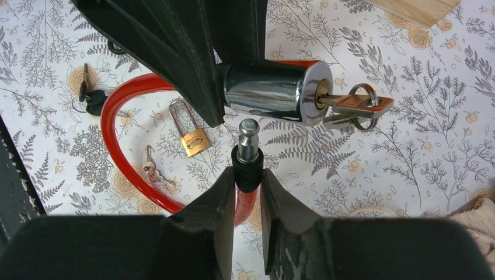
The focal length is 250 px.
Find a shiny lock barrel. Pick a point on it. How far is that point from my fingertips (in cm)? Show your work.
Where the fingertips would meet: pixel (248, 174), depth ~ 14.9 cm
Shiny lock barrel: pixel (272, 90), depth ~ 9.6 cm
Forward = object depth - fingertip depth = 9.6 - 14.9 = -5.3 cm
Right of the fingertips ~ 0.9 cm
Down from the fingertips ~ -3.8 cm
Distance = sqrt(forward**2 + right**2 + down**2) = sqrt((-5.3)**2 + 0.9**2 + (-3.8)**2) = 6.6 cm
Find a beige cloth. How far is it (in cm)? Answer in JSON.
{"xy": [477, 220], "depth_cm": 27.8}
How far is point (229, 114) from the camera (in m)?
0.318
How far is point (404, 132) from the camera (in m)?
0.312
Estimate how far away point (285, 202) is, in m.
0.092
